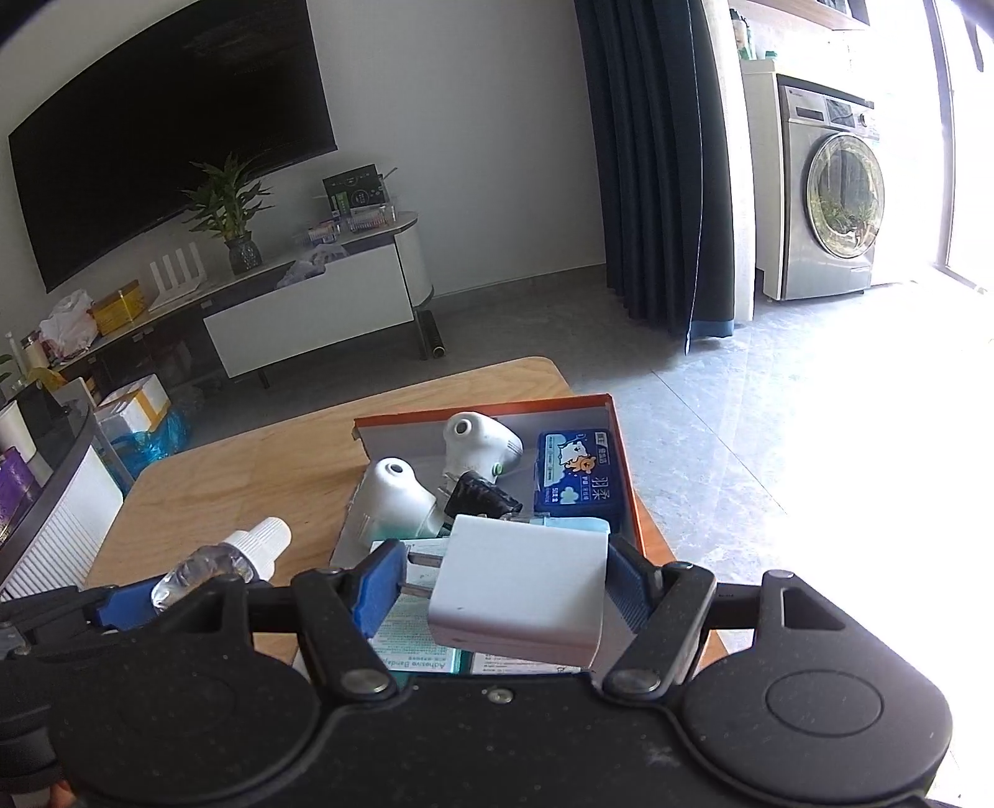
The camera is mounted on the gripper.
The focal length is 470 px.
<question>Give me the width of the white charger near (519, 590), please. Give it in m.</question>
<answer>0.041 m</answer>
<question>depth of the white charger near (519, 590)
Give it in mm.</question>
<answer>108 mm</answer>
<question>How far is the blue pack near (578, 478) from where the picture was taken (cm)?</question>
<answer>31.1 cm</answer>
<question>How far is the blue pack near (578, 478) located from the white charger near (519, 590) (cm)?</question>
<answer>20.9 cm</answer>
